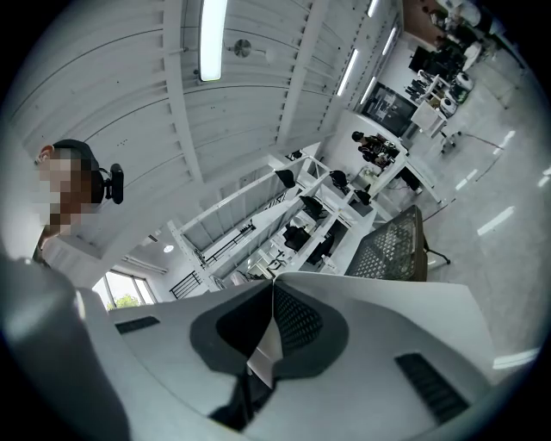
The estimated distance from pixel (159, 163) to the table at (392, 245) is 2.17 m.
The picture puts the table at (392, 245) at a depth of 0.63 m.
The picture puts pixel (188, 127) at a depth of 0.96 m.
